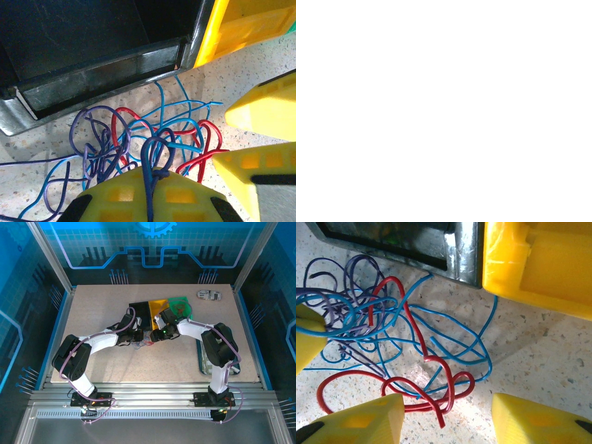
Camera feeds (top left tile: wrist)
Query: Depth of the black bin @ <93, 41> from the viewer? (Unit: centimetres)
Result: 13.2 centimetres
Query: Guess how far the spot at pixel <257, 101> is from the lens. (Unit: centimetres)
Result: 13.3 centimetres
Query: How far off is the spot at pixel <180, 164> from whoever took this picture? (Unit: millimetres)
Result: 158 millimetres
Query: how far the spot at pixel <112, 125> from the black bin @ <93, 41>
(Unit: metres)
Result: 0.063 metres
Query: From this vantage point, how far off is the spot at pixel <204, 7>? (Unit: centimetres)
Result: 9.6 centimetres
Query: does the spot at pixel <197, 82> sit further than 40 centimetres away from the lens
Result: nope
